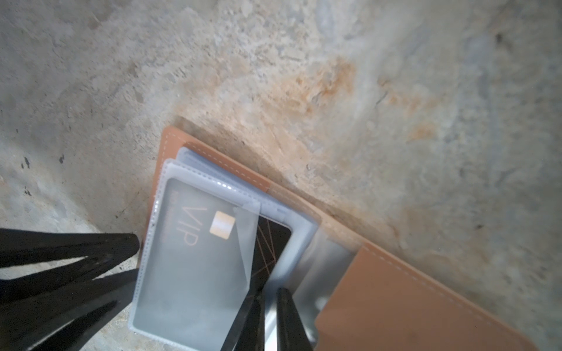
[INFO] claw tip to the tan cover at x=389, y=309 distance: 5.0 cm
